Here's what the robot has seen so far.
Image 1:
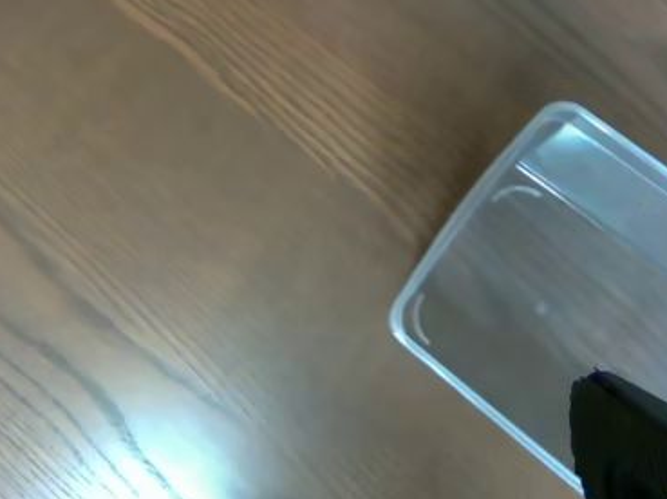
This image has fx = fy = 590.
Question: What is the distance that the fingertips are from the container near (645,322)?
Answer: 43.4 centimeters.

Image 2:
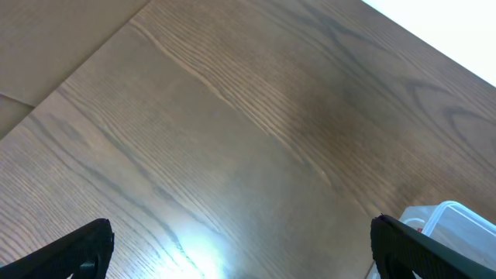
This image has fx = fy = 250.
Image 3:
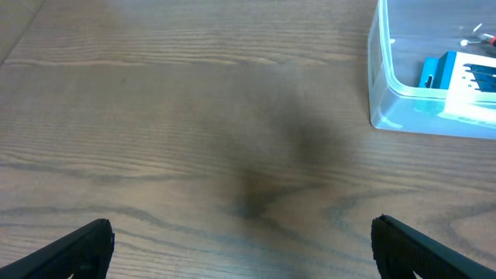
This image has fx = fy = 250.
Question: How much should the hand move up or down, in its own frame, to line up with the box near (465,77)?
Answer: Up 0.6 centimeters.

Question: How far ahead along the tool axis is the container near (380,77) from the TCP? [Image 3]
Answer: 19.7 centimeters.

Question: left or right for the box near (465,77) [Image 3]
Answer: Right.

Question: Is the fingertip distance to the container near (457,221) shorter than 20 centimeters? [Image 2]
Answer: No.

